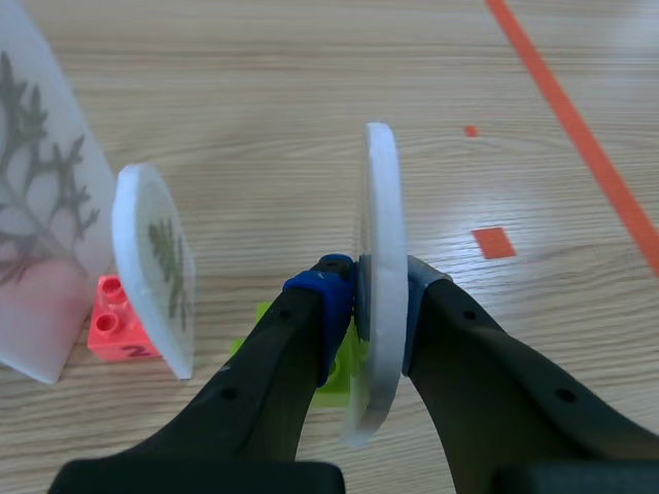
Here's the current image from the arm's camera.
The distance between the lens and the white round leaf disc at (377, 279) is 96 millimeters.
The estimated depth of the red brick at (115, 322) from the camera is 155 millimeters.
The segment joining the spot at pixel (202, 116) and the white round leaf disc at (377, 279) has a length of 200 millimeters.
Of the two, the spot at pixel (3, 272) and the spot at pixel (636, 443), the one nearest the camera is the spot at pixel (636, 443).
